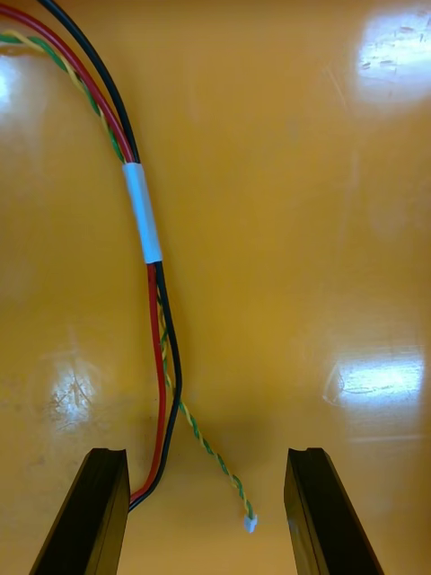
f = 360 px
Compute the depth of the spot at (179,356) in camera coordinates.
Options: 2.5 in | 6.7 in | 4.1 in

4.1 in

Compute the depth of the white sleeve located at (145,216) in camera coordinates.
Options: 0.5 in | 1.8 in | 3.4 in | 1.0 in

3.4 in

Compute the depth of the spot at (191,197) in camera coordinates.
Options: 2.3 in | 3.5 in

3.5 in

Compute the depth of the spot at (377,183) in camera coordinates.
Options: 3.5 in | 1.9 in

3.5 in

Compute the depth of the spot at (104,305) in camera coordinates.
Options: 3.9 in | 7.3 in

3.9 in

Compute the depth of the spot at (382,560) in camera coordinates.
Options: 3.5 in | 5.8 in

5.8 in

